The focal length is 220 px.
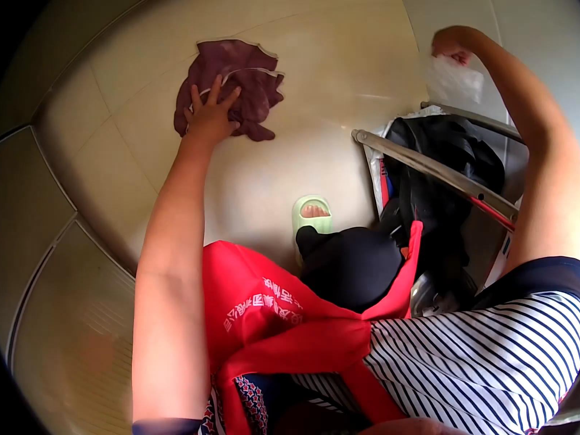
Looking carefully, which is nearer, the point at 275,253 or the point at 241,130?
the point at 241,130

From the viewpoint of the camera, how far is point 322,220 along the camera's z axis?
584 millimetres

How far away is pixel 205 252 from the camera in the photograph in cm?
36.1

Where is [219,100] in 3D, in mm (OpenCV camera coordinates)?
(-150, -237, 396)

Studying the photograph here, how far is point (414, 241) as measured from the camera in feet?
0.82

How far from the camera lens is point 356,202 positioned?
654 mm

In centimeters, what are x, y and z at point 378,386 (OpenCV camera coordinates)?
(6.5, 13.4, 12.8)

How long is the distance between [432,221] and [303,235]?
1.057 feet

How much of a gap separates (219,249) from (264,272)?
0.09m

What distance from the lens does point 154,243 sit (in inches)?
8.55

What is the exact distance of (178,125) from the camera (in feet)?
1.32

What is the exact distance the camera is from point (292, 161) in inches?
21.22

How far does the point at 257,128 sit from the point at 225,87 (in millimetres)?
118

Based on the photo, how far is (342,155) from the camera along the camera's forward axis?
1.830 ft

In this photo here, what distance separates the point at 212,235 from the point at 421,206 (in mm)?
532

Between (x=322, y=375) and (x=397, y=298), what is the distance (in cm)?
12.2

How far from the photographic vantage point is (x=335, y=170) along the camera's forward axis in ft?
1.90

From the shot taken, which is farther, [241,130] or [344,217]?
[344,217]

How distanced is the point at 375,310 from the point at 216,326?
0.951 ft

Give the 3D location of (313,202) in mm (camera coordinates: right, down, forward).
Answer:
(60, -40, 580)
